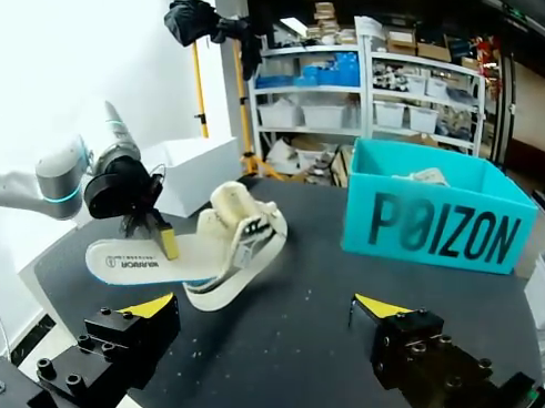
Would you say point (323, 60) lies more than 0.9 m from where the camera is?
Yep
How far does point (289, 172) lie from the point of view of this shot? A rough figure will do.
2.7 m
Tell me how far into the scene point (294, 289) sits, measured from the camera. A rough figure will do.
0.4 m
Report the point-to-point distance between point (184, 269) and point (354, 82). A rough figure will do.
2.2 m
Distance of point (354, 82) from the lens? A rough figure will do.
1.9 m
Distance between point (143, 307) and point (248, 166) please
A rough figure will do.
2.5 m
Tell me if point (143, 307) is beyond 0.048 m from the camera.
Yep
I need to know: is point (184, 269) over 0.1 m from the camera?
Yep
